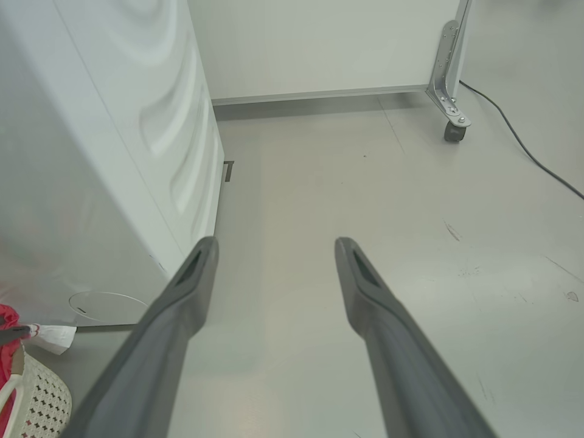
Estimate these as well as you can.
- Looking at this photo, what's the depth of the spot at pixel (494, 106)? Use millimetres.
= 963
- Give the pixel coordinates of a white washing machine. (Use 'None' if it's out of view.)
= (57, 152)
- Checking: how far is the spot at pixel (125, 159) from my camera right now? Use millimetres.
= 281
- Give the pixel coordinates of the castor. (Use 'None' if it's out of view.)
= (454, 132)
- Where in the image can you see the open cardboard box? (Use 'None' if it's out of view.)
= None
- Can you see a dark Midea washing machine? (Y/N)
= N
